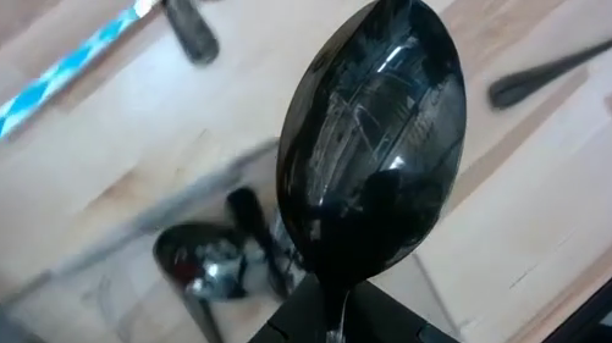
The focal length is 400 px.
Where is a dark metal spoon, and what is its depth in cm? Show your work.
Position in the image: (371, 145)
Edge pixels: (277, 175), (422, 239)
Size in the image = √((422 - 277)² + (239 - 175)²) = 158 px
True size ≈ 3.8 cm
Distance = focal length · true size / size in the image = 400 · 3.8 / 158 = 9.6 cm
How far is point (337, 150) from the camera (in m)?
0.09
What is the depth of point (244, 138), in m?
0.24
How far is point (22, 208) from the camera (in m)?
0.22
